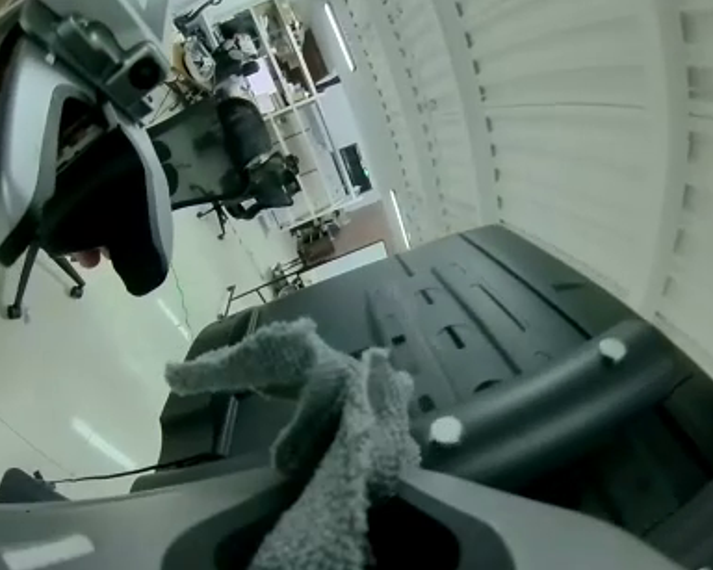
From the lens, the point at 587,353 is about 11.6 cm away.
The actual distance between the point at 192,275 and the point at 526,201 is close to 301.5 cm.
The real-world distance between the point at 103,387 and the point at 587,353 is approximately 172.7 cm.
The distance separating the point at 205,461 and the point at 312,97 is roughly 541.7 cm.
Relative to the camera, the point at 103,387 sits at a depth of 104.5 cm.
Along the camera's viewing axis, the point at 205,461 is 27.3 cm out.
The distance from the camera to the point at 192,275 is 233.3 cm.
Out of the point at 574,401 and the point at 312,97, closest to the camera is the point at 574,401.
